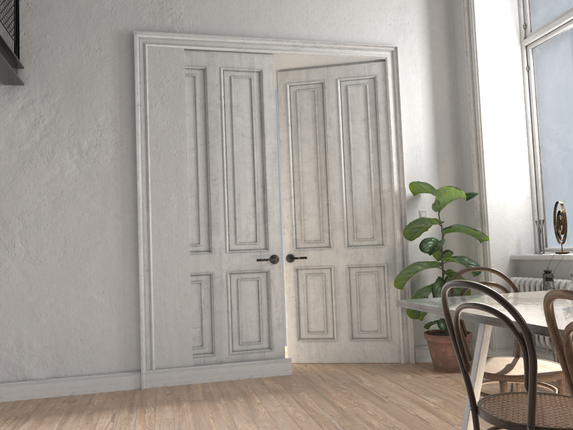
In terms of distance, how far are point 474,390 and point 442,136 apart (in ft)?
10.5

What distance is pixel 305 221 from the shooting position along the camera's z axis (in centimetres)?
496

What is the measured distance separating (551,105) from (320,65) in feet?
6.85

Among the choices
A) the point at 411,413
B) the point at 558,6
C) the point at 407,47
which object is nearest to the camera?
the point at 411,413

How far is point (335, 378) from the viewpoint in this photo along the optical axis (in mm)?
4246

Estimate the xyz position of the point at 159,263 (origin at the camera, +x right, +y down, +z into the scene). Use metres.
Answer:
(-1.04, 0.40, 4.27)

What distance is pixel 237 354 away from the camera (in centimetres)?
438

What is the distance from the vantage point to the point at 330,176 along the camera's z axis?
4926 mm

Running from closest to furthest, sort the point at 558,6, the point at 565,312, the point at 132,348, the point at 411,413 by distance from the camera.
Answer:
the point at 565,312 → the point at 411,413 → the point at 132,348 → the point at 558,6

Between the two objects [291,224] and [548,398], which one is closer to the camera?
[548,398]

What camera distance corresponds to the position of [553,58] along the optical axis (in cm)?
450

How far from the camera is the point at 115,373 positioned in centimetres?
410

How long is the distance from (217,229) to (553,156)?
117 inches

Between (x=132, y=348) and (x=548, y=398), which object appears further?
(x=132, y=348)

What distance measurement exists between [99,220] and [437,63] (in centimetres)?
343

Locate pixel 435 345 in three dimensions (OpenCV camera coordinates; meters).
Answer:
(1.23, 1.08, 4.30)

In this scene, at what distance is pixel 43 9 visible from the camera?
422cm

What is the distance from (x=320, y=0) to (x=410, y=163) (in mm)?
1710

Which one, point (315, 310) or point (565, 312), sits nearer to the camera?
point (565, 312)

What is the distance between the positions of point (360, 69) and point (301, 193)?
1300 millimetres

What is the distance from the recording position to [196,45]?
448cm

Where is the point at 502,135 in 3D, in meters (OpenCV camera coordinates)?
(1.95, -0.72, 4.71)

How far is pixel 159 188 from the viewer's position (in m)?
4.32
